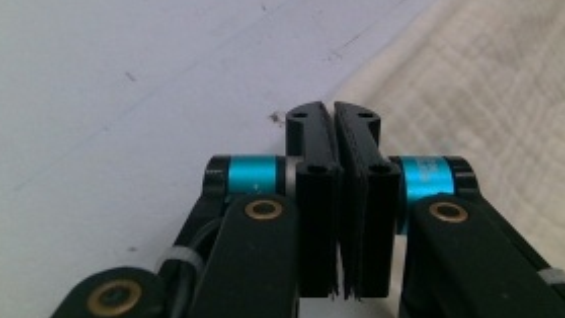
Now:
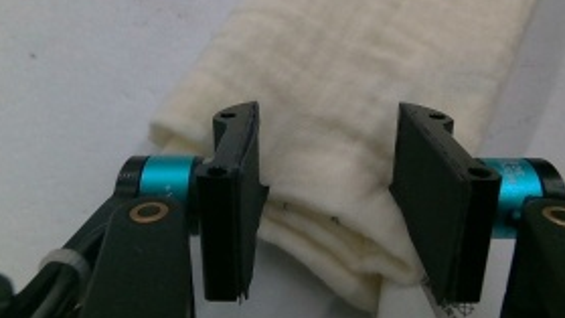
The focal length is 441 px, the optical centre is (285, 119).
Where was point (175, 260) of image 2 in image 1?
on the gripper
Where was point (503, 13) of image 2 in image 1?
out of view
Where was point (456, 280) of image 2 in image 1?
on the gripper
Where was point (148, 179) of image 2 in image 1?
on the gripper
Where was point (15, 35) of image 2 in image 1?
hidden
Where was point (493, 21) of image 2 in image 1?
out of view
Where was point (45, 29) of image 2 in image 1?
hidden
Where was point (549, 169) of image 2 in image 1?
on the gripper
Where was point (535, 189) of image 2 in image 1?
on the gripper
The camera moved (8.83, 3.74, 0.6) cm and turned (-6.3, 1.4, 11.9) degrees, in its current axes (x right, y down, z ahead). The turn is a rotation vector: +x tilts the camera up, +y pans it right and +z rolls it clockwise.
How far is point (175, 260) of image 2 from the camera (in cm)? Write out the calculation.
In image 1: it moves with the camera, so can't triangulate
Depth ≈ 5.9 cm
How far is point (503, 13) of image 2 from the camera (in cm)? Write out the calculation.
In image 1: out of view, so can't triangulate
Depth ≈ 13.6 cm
